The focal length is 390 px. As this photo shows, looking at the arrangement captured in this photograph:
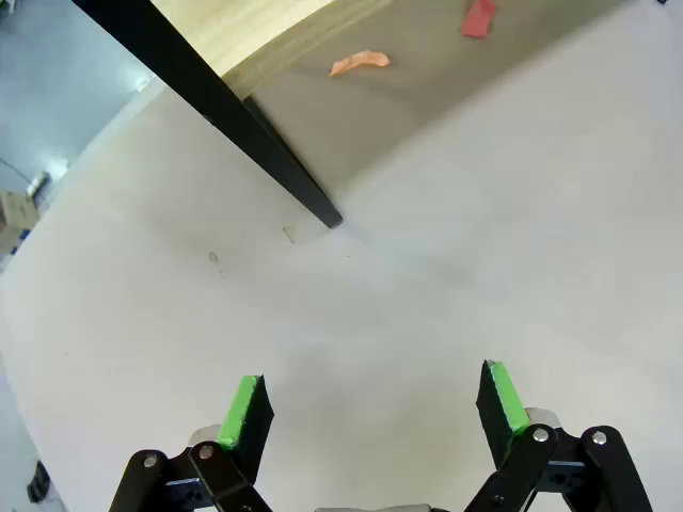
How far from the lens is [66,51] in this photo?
41.49 inches

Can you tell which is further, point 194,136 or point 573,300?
point 194,136

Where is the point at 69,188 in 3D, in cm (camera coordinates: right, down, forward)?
(-27.0, -7.3, 31.2)

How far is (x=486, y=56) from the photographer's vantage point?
0.251 meters

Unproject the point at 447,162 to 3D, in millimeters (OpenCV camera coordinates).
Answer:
(70, -66, 245)

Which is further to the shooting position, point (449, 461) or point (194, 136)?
point (194, 136)

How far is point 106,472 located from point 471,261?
1.149 feet

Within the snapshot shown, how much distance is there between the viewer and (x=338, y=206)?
0.840ft

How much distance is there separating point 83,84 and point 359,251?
1650mm

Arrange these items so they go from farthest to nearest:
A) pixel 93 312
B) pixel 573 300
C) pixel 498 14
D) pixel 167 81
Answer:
pixel 93 312
pixel 498 14
pixel 573 300
pixel 167 81

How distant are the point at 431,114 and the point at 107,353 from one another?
317 mm

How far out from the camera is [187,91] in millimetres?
93

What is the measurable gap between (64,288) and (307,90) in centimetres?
28.1

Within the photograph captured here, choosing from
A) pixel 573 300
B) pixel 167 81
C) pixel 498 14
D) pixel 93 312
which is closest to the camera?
pixel 167 81

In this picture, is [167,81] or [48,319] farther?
[48,319]

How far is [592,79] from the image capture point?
0.759 ft

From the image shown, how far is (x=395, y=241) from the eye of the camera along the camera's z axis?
0.804 ft

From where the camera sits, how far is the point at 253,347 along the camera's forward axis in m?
0.254

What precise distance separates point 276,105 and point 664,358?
0.343m

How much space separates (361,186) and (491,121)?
10.3cm

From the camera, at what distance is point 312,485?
0.764ft

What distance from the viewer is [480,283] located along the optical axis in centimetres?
23.1

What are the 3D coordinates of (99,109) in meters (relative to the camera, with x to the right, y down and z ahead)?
(-1.088, -0.687, 1.403)
